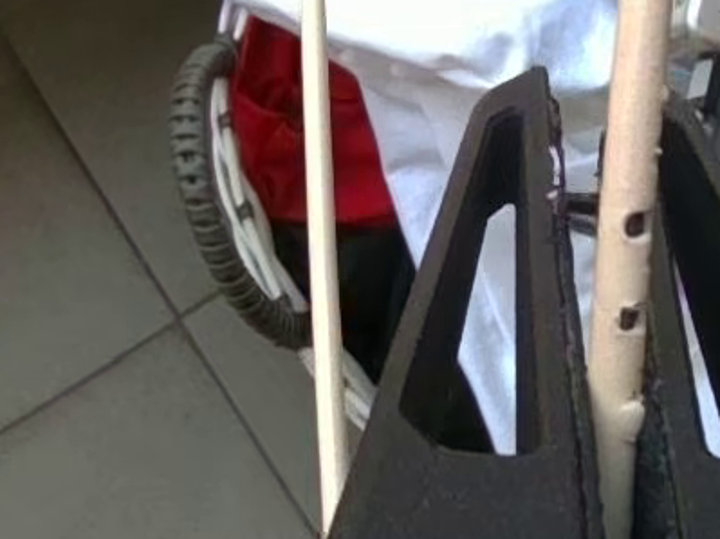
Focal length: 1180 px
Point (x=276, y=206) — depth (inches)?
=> 19.8
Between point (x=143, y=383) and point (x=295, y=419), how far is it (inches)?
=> 4.1
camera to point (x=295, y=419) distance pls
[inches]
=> 32.2
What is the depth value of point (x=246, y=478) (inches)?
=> 31.5
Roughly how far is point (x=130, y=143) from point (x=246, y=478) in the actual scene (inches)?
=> 9.3
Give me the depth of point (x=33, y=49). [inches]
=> 30.9
